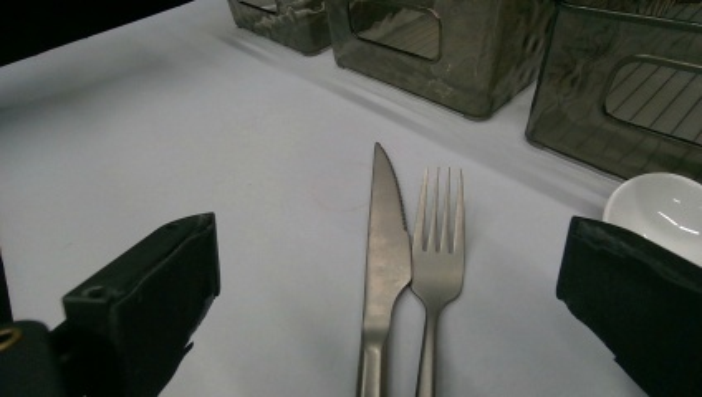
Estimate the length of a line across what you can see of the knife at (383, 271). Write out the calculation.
Real size ≈ 1.9 cm
Edges: (367, 270), (410, 273)
Size in pixels = √((410 − 367)² + (273 − 270)²) = 43 px
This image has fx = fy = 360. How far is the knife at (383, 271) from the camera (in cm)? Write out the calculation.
Distance = focal length × real size / size in pixels = 360 × 1.9 / 43 = 15.9 cm
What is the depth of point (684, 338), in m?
0.061
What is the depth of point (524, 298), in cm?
14.5
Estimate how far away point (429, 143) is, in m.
0.219
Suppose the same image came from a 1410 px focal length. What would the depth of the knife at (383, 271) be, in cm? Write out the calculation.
Distance = focal length × real size / size in pixels = 1410 × 1.9 / 43 = 62.3 cm
